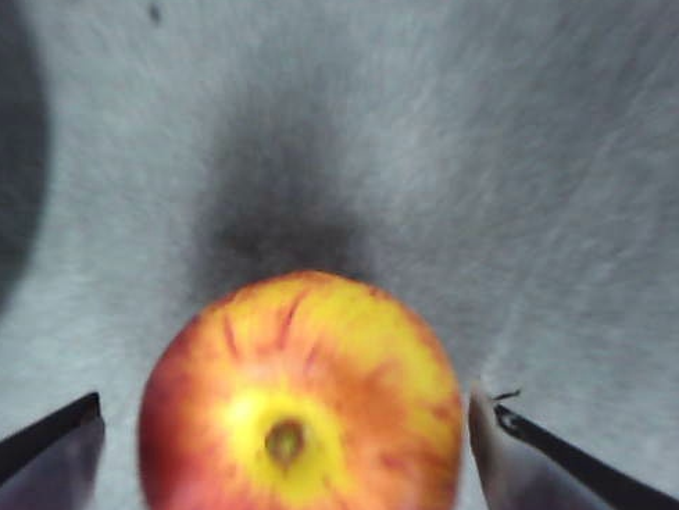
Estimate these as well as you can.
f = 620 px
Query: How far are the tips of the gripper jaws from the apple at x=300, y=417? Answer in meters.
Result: 0.012 meters
